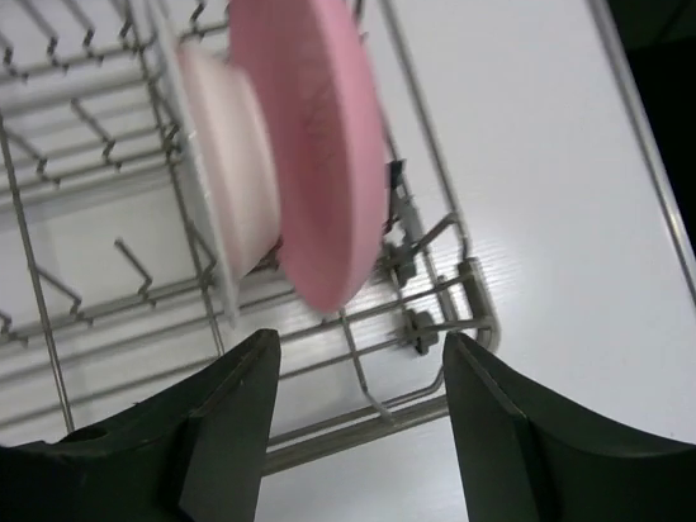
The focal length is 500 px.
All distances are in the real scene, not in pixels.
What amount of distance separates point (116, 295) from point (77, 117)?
14.7 cm

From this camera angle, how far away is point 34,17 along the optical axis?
0.413 m

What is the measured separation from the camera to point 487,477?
0.323ft

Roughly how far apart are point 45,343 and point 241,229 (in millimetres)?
224

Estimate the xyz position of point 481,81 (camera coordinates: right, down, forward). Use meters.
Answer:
(0.115, -0.154, 0.427)

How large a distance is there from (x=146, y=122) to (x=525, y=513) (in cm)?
40.7

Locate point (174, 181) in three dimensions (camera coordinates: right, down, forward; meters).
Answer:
(-0.135, -0.062, 0.394)

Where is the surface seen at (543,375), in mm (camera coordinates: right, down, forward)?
(154, 90, 384)

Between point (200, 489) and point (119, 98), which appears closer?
point (200, 489)

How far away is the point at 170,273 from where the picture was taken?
0.381 meters

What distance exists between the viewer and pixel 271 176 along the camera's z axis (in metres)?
0.247

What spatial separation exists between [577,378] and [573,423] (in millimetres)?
347

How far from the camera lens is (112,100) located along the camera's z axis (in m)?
0.405

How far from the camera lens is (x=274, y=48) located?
0.787 feet

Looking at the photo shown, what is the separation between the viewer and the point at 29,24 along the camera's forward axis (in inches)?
16.23

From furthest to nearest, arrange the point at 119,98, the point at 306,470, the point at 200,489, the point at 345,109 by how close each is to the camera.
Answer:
the point at 119,98, the point at 306,470, the point at 345,109, the point at 200,489

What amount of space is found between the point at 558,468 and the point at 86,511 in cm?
5.6

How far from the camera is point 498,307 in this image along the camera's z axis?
39.2 cm

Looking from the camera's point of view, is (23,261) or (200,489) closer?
(200,489)

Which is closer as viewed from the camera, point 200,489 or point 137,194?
point 200,489

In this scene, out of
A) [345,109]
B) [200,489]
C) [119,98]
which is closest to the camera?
[200,489]

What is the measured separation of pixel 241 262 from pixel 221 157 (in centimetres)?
5.4

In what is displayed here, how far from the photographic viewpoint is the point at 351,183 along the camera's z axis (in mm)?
196
